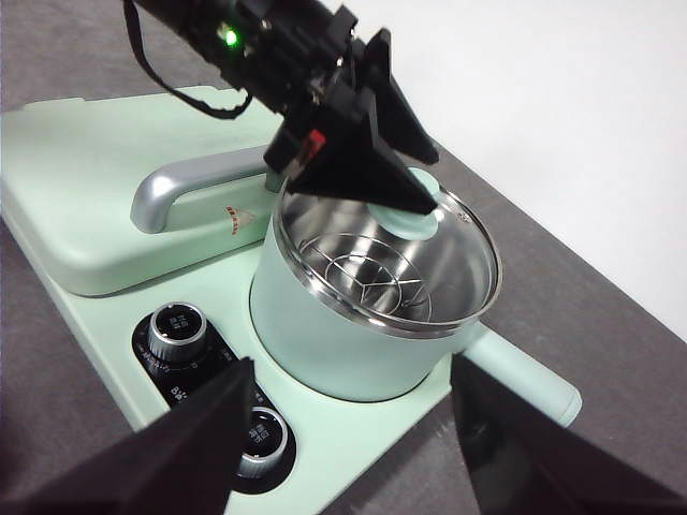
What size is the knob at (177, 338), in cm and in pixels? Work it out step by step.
Actual size ≈ 3.6 cm
Edges: (177, 303), (177, 362)
Size in the image = 362 − 303 = 59 px
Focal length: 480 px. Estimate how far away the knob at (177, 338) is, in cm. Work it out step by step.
Distance from the camera = focal length × actual size ÷ size in the image = 480 × 3.6 ÷ 59 = 29.3 cm
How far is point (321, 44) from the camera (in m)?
0.241
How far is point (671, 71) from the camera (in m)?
0.526
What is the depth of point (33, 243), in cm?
31.1
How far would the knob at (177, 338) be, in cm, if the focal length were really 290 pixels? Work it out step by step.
Distance from the camera = focal length × actual size ÷ size in the image = 290 × 3.6 ÷ 59 = 17.7 cm
